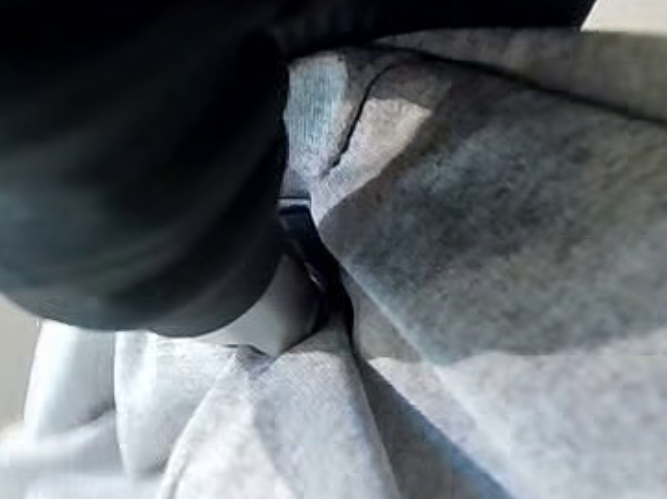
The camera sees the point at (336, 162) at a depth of 0.091 m.
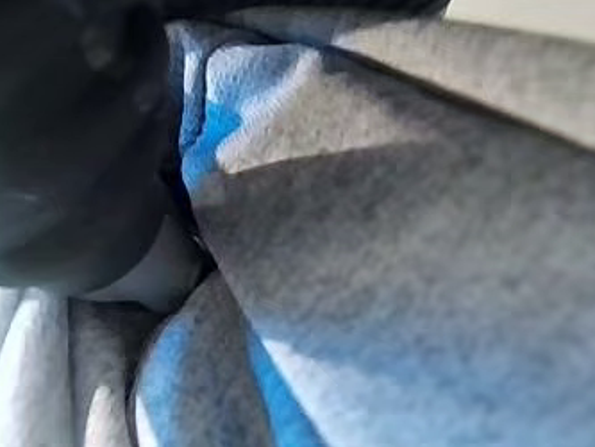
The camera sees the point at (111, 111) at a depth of 0.072 m.
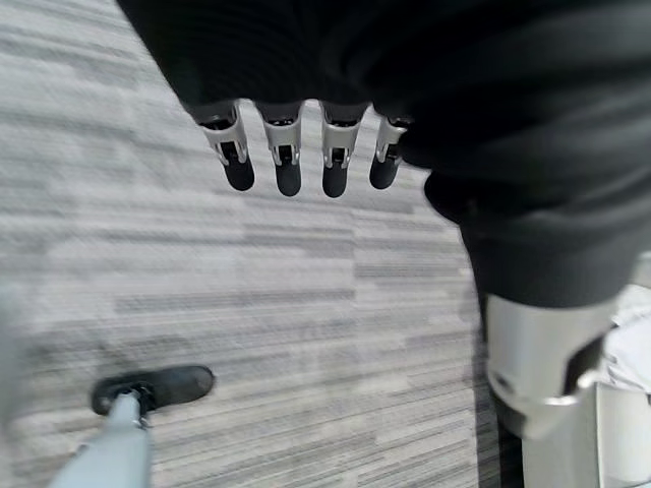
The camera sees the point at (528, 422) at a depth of 0.103 m.
